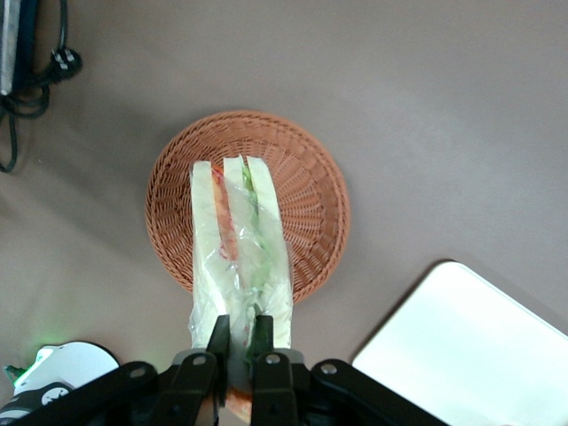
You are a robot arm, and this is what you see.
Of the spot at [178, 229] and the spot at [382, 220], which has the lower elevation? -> spot at [382, 220]
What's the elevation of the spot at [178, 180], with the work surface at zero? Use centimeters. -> 2.4
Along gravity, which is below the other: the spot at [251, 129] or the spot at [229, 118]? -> spot at [251, 129]
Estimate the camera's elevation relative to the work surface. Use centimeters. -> 52.2
